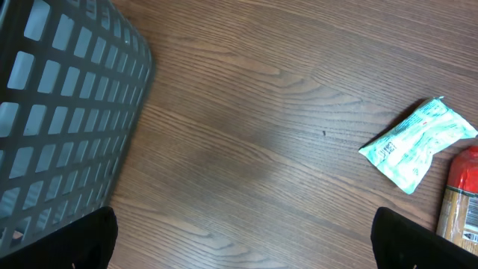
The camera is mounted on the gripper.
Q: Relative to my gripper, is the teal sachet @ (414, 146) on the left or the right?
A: Right.
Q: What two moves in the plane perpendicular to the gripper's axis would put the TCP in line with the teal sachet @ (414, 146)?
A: 0.244 m right, then 0.089 m down.
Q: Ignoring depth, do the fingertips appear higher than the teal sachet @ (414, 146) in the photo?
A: No.
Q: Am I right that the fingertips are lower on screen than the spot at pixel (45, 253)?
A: No.
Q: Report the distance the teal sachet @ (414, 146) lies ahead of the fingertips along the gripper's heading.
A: Approx. 0.225 m.
